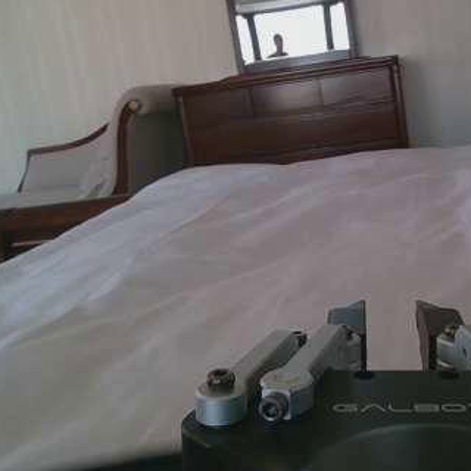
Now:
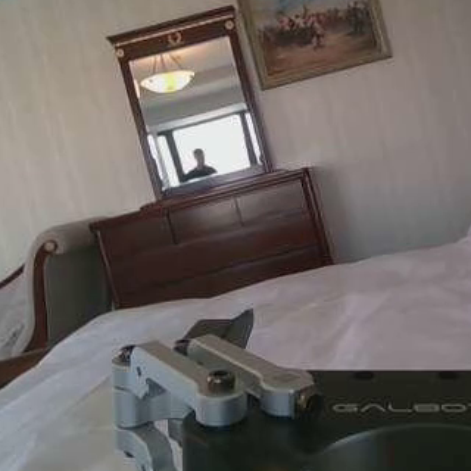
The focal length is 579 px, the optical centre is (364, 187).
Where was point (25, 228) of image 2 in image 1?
[111, 88]
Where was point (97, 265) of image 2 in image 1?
[177, 131]
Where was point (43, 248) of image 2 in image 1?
[127, 106]
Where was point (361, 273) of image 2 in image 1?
[464, 154]
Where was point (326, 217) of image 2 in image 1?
[407, 112]
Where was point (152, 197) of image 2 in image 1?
[234, 70]
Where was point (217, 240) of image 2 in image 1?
[296, 120]
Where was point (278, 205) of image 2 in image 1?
[362, 91]
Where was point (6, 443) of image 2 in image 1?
[102, 260]
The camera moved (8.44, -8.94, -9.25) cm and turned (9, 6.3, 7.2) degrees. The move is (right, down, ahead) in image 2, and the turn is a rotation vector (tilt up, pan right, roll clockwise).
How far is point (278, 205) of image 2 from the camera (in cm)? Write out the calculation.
Same point in image 1: (362, 91)
Lens distortion: small
Without the rotation = (362, 91) rotated by (-9, -6.3, -7.2) degrees = (292, 187)
Disparity in y = 187 - 205 = -18 px
Pixels from centre = 187 - 187 = 0 px
Depth = (focal length * move down - pixels from centre * move ahead) / disparity = (579 * (-8.94) - 0 * (-9.25)) / (-18) = (-5176.26 - 0) / (-18) = -5176.26 / (-18) = 287.6 cm
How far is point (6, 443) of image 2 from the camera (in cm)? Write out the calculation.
Same point in image 1: (102, 260)
Lens distortion: too large to triangulate
Depth: about 72.5 cm
